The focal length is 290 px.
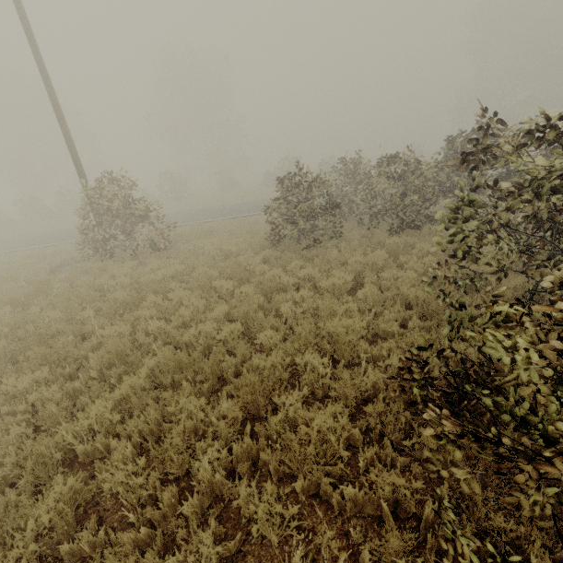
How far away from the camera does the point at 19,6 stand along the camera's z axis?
29.9ft

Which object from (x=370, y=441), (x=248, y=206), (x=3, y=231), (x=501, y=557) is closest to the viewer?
(x=501, y=557)

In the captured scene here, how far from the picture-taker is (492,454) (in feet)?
7.45

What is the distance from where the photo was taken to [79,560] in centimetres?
302

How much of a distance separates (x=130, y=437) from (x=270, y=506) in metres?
2.35

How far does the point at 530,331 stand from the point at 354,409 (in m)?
2.67

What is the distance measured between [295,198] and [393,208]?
344 cm

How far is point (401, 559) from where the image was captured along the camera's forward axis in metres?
2.60

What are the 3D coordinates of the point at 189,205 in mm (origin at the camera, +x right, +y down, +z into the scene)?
(-8678, -7263, 27829)

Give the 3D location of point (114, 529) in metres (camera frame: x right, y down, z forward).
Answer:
(-1.82, 2.70, 3.24)

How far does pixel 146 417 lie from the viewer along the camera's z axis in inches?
175

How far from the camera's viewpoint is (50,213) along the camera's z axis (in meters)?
28.6

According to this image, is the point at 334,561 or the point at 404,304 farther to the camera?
the point at 404,304

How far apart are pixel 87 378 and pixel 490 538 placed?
20.2 ft

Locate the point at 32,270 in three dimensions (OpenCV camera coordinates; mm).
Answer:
(-10710, -497, 12758)

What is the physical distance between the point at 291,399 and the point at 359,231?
9324 mm

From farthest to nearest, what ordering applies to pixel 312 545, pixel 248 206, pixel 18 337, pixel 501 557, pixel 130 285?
1. pixel 248 206
2. pixel 130 285
3. pixel 18 337
4. pixel 312 545
5. pixel 501 557

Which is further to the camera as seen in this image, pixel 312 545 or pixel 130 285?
pixel 130 285

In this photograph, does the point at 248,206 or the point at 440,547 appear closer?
the point at 440,547

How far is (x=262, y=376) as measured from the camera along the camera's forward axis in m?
4.80

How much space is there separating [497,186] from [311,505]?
581 cm

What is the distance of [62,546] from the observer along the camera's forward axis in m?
2.96

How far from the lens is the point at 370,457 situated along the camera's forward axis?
3496mm
